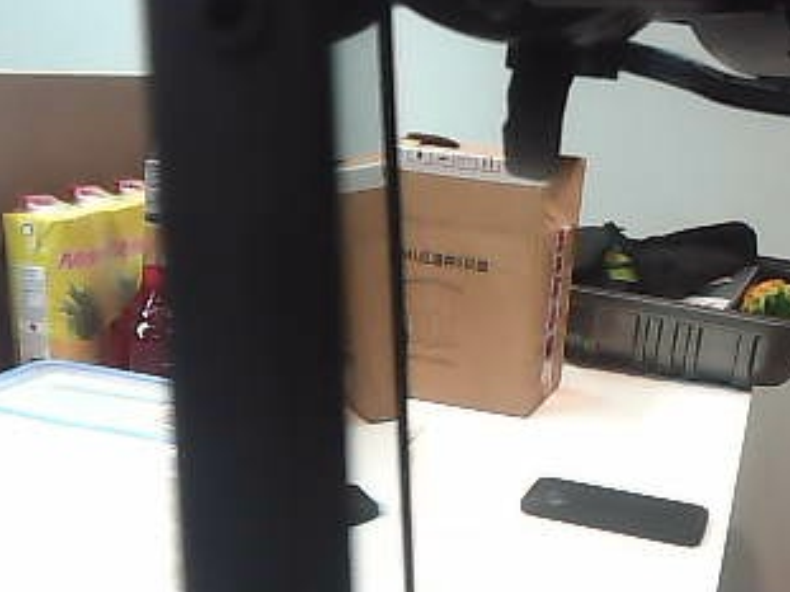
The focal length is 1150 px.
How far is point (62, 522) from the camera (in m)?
0.863
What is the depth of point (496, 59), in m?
2.142
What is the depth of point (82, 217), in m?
1.051
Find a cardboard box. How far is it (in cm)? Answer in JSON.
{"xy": [486, 229], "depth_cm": 128.5}
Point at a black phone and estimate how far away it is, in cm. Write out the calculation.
Location: (651, 517)
Edges: (525, 492), (705, 528)
Size in the image = sqrt((705 - 525)**2 + (528 - 492)**2) = 184 px
Actual size ~ 16.6 cm
Distance = focal length * actual size / size in the image = 1150 * 16.6 / 184 = 103.8 cm
